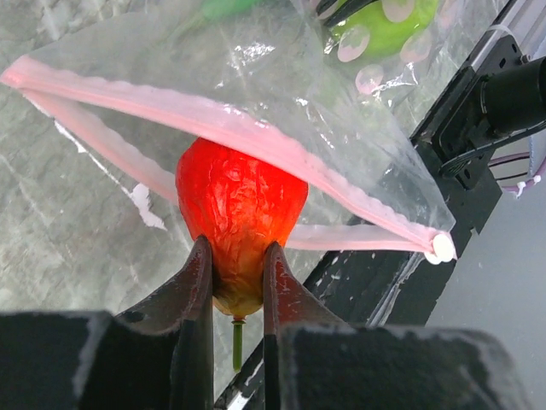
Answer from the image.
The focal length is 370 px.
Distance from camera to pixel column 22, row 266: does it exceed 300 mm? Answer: No
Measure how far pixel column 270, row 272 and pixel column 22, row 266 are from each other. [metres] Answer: Roughly 0.157 m
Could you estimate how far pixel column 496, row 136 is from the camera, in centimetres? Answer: Roughly 39.1 cm
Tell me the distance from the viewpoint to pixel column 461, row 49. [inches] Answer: Roughly 15.7 in
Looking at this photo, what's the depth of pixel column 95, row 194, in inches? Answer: Roughly 8.3 in
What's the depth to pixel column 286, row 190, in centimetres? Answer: Roughly 14.3 cm
